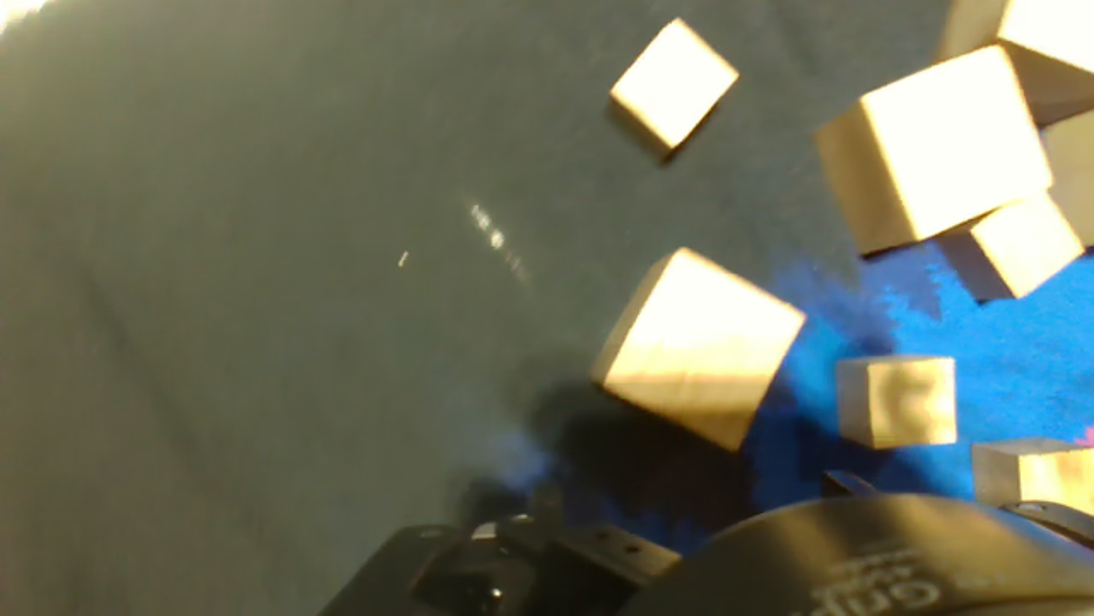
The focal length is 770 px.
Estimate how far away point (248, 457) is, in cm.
28.6
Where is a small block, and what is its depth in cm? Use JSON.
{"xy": [1028, 469], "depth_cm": 27.1}
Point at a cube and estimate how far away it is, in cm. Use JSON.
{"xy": [898, 387], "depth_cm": 26.8}
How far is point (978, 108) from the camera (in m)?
0.251
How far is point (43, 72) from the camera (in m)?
0.284
